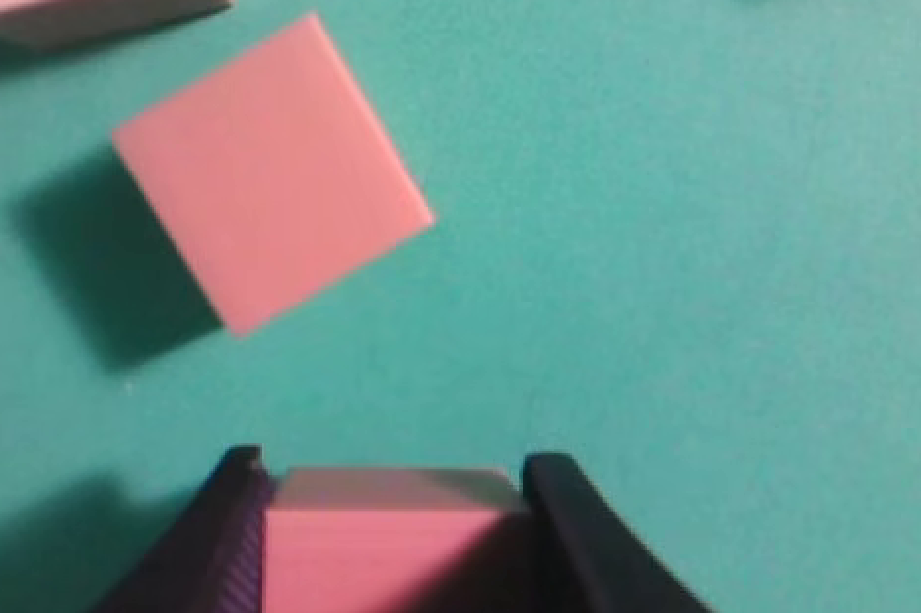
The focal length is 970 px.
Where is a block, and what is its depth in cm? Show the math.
Position in the image: (271, 172)
Endpoints: (212, 73), (334, 280)
Size in the image = sqrt((334 - 212)**2 + (280 - 73)**2) = 240 px
Real size ~ 2.9 cm
Distance = focal length * real size / size in the image = 970 * 2.9 / 240 = 11.7 cm
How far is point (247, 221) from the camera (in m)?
0.119
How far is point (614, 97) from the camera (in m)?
0.149
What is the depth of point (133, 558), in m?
0.150
